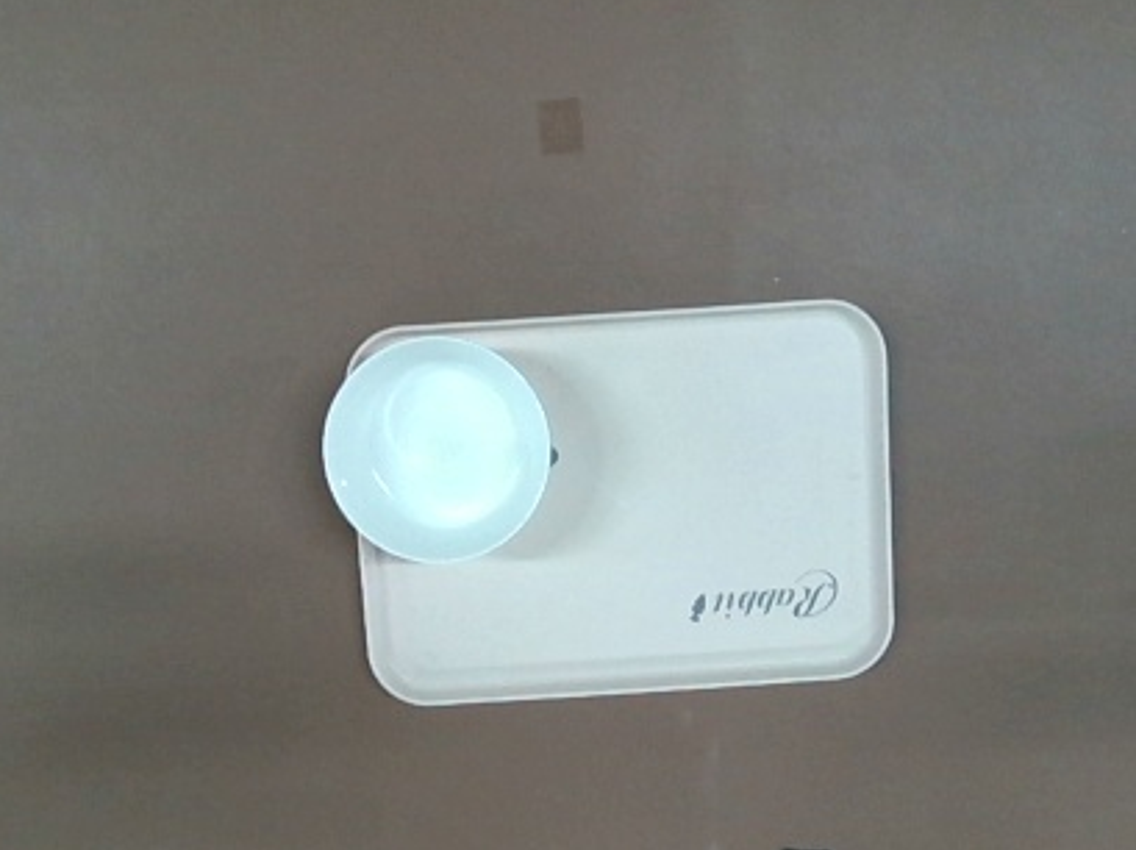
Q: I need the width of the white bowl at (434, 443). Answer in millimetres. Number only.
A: 119
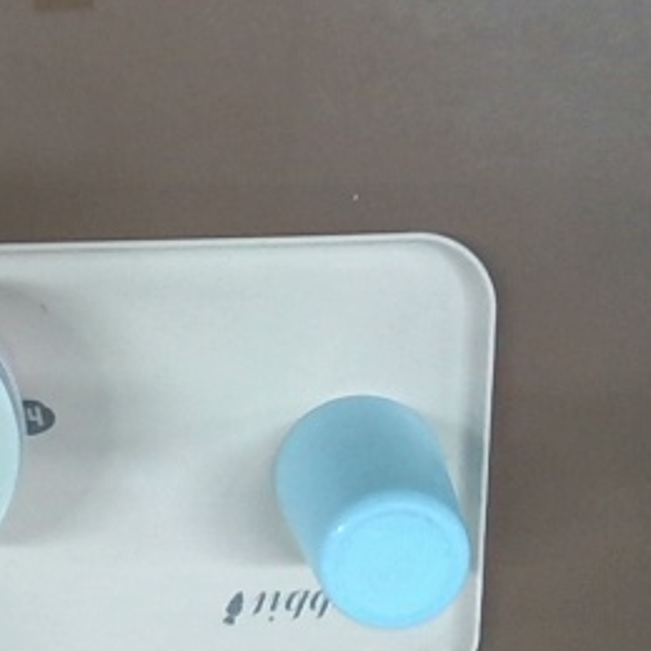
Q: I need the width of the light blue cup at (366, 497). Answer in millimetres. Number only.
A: 61
